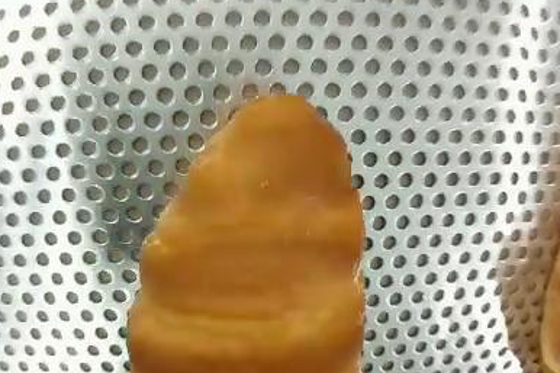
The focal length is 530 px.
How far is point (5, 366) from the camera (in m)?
0.176
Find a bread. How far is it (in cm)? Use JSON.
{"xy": [245, 331], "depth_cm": 9.7}
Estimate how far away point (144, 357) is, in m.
0.103
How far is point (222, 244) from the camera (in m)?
0.099
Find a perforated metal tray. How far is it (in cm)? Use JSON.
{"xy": [7, 84], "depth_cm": 14.3}
